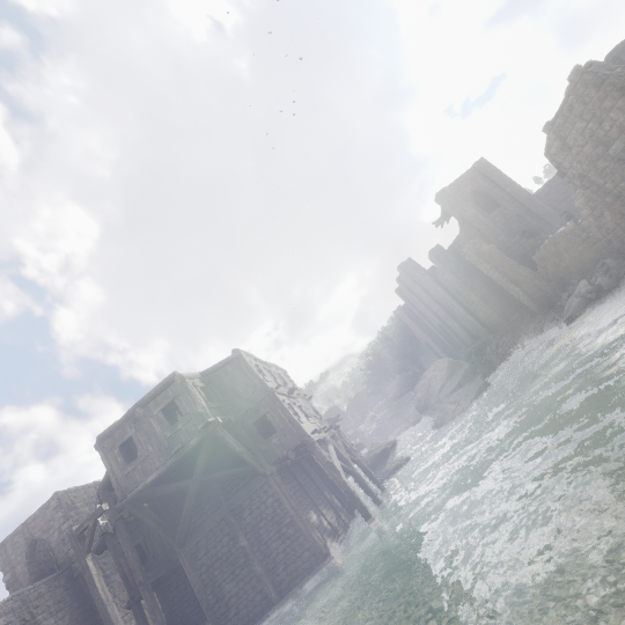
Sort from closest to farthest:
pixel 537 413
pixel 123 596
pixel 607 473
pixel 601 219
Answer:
pixel 607 473, pixel 537 413, pixel 601 219, pixel 123 596

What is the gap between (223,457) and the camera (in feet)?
57.0

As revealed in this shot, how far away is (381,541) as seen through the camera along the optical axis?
13851 mm

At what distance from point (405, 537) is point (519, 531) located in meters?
5.73

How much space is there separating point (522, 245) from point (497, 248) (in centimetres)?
187

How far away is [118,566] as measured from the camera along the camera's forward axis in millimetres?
19434

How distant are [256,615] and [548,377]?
15.6 meters

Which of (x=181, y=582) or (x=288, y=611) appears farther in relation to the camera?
(x=181, y=582)

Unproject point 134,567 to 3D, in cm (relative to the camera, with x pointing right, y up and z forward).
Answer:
(-778, -1115, 1681)

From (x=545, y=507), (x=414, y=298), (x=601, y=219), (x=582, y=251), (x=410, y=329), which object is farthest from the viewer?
(x=410, y=329)

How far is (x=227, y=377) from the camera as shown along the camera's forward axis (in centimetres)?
1865

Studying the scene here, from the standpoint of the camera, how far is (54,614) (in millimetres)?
22530

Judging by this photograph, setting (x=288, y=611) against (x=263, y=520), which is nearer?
(x=288, y=611)

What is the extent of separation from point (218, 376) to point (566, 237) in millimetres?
20063

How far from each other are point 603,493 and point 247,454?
42.0 ft

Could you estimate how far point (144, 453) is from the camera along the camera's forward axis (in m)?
15.9

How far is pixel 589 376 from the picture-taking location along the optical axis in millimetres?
12674

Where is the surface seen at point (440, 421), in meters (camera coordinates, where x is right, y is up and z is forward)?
(10.12, -8.59, 29.64)

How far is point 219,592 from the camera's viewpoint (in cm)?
1578

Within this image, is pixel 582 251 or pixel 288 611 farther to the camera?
pixel 582 251

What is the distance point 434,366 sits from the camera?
3456 centimetres

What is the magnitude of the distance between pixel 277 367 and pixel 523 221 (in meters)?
26.1

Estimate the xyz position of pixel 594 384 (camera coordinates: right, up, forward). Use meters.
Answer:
(8.90, -2.26, 11.75)
